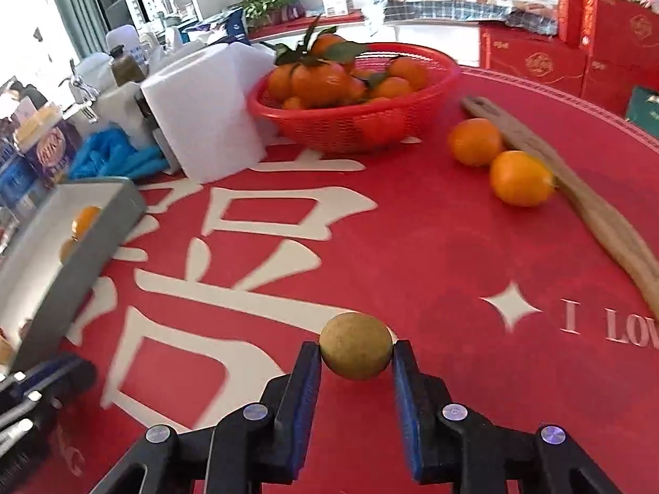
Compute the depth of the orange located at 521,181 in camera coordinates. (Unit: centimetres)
16.0 cm
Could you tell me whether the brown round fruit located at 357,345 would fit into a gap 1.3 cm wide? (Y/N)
N
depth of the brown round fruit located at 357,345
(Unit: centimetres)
11.0 cm
